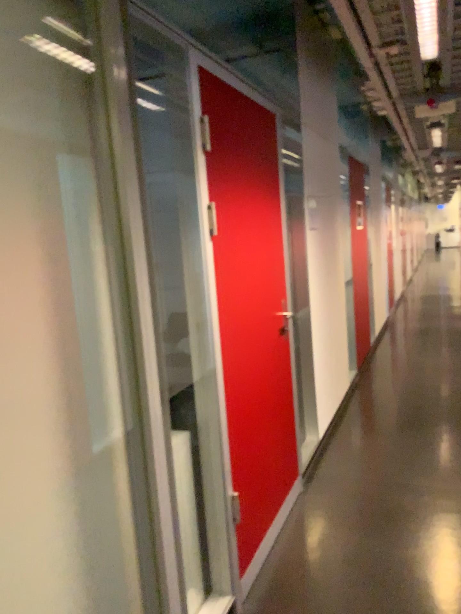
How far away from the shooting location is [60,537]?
111 centimetres

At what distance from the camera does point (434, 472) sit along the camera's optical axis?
9.77ft

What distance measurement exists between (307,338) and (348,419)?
3.35 feet

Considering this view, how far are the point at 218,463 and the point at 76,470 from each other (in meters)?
0.84

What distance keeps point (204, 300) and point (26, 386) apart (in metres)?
0.91

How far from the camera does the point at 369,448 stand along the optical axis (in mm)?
3377

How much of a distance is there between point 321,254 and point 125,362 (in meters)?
2.54

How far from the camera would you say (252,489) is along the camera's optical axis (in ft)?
7.31

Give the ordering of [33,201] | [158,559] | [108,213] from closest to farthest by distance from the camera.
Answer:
[33,201]
[108,213]
[158,559]

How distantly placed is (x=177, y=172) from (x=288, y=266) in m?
1.40

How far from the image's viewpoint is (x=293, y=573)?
223 cm

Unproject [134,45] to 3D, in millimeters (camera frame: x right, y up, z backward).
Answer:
(-325, 873, -1737)

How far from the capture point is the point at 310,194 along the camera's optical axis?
329 centimetres

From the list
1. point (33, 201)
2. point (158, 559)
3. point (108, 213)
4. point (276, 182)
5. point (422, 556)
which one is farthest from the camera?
point (276, 182)

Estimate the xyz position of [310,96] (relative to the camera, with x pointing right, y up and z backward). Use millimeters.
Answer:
(536, 1366, -3389)

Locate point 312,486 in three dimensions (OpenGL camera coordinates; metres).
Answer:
(0.48, -1.08, -2.94)

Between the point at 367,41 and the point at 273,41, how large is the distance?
5.81 feet

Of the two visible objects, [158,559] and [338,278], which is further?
[338,278]

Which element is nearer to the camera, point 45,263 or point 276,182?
point 45,263

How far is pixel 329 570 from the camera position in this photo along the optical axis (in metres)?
2.22

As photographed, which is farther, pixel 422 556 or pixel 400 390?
pixel 400 390

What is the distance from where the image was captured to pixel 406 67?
2670 mm

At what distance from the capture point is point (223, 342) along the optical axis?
6.39ft
